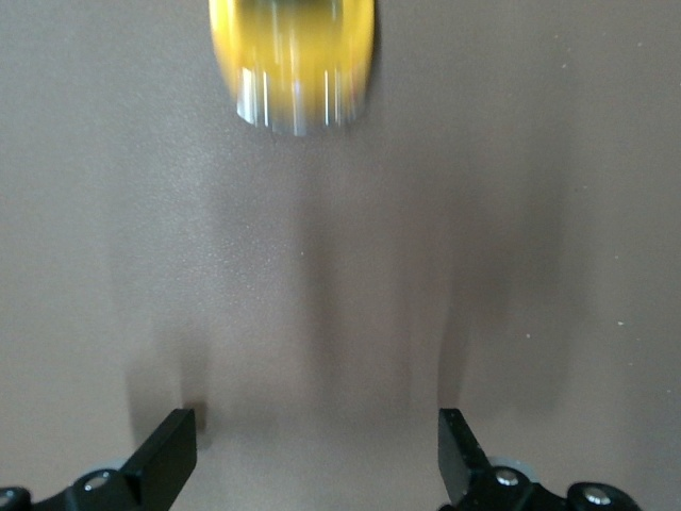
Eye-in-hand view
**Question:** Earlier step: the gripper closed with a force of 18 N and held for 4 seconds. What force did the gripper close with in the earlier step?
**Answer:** 18 N

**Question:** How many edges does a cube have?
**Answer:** A cube has twelve edges.

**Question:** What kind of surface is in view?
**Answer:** It is a plain, slightly shiny grayish-brown surface with a few small light specks.

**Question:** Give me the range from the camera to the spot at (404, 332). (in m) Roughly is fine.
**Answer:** 0.15

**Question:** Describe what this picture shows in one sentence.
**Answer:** Two black gripper fingers with metal screws reach in from the bottom over a plain grayish-brown surface, with a blurry, shiny yellow object partly visible at the top.

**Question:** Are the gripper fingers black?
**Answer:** Yes, both gripper fingers are black.

